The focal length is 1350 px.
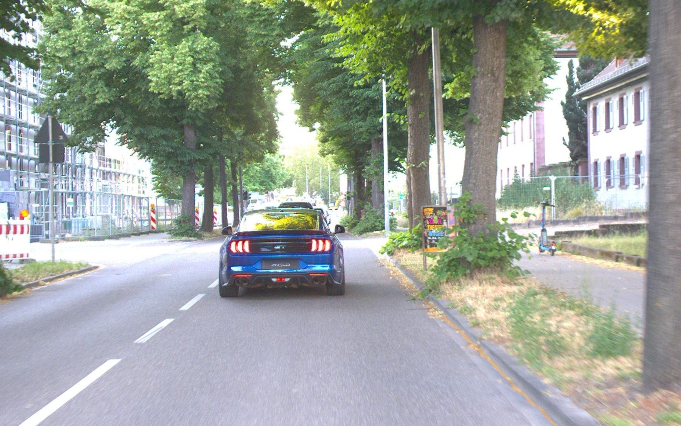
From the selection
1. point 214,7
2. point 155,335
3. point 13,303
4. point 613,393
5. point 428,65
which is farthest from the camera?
point 214,7

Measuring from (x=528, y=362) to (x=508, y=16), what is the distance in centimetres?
749

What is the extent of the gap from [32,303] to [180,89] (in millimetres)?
32209

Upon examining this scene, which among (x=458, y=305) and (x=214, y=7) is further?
(x=214, y=7)

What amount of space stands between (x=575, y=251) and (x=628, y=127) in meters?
35.7

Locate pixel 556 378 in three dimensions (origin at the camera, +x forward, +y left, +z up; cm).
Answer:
(1071, -172, -131)

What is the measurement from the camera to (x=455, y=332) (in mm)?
15702

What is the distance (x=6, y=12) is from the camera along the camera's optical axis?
22.6 meters

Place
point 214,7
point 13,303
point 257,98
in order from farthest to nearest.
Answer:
point 257,98 > point 214,7 > point 13,303

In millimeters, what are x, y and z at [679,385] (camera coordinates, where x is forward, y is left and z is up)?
(8951, -2250, -1136)

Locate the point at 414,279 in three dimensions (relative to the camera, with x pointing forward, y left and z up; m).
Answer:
(25.73, -1.42, -1.25)

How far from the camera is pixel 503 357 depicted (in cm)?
1260

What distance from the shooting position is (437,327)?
16.3 metres

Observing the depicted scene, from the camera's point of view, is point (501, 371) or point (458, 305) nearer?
point (501, 371)

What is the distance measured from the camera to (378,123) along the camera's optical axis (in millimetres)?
54967

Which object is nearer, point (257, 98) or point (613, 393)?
point (613, 393)

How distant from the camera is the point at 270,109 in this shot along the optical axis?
7576cm

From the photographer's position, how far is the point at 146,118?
195ft

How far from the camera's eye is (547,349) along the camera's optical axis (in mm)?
11473

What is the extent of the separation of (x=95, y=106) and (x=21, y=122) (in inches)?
858

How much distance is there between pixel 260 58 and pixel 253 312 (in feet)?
163

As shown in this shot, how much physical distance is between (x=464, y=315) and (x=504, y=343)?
11.6ft

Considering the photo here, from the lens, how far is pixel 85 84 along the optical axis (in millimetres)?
60534
